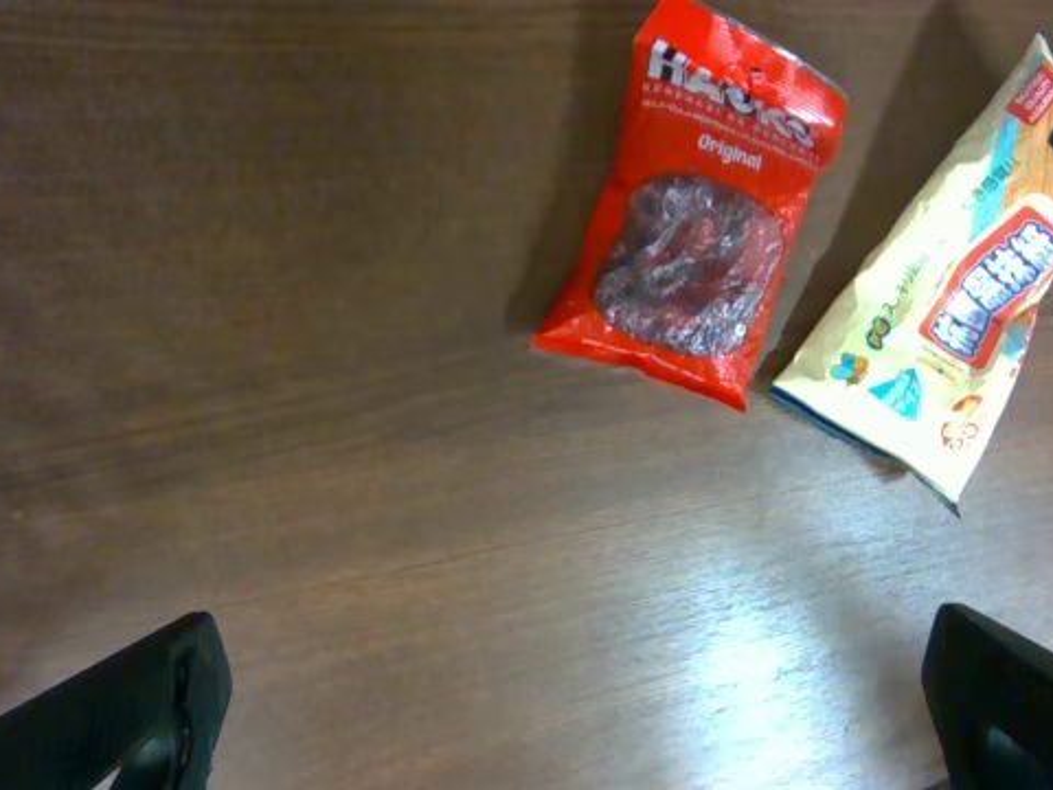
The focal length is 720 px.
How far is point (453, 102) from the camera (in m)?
0.311
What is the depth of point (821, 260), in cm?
38.0
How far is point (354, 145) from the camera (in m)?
0.302
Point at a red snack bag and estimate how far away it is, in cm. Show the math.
Location: (733, 117)
Edge pixels: (613, 173), (794, 234)
Apparent size = √((794 − 613)² + (234 − 173)²) = 191 px
Actual size ≈ 8.6 cm
Distance from the camera = focal length × actual size / apparent size = 720 × 8.6 / 191 = 32.4 cm
